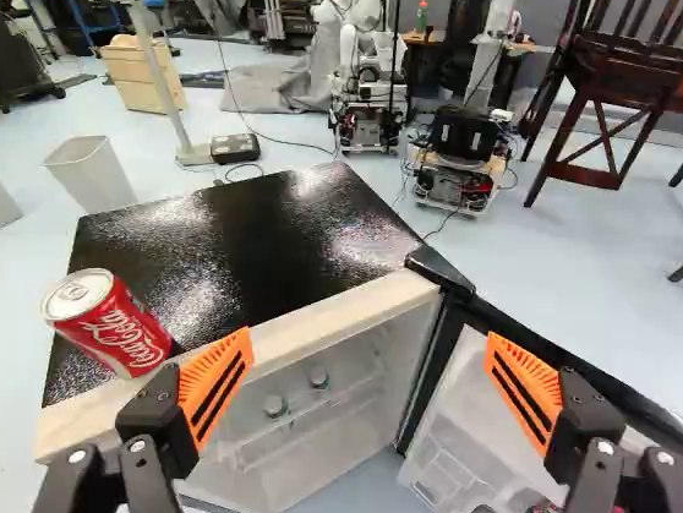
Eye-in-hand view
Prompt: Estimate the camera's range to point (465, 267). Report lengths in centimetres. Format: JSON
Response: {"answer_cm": 150.2}

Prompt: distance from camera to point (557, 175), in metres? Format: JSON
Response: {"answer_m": 1.581}

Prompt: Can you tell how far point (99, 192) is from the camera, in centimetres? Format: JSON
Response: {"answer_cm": 183.7}

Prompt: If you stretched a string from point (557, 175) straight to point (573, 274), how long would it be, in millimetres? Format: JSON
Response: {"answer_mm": 584}

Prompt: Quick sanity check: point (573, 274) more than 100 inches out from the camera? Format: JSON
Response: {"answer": false}

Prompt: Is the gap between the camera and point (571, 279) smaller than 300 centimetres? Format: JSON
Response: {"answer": true}

